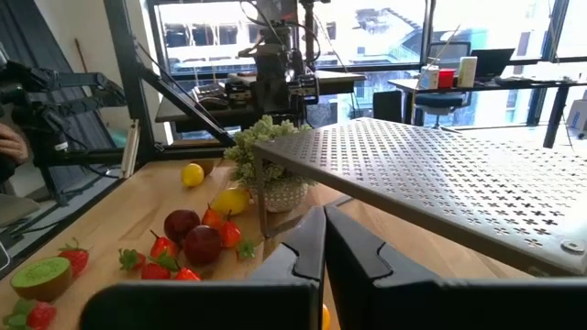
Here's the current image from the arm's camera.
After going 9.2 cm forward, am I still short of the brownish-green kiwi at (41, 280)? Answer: yes
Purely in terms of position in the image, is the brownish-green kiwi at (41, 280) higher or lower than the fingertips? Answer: lower
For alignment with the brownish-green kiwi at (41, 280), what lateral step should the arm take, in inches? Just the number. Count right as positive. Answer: -11.0
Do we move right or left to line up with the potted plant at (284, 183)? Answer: left
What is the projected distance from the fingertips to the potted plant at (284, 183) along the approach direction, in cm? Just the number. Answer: 30.4
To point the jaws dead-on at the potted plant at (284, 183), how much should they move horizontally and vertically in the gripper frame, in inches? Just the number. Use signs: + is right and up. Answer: (-1.3, -4.8)
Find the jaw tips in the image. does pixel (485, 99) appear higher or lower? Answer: higher
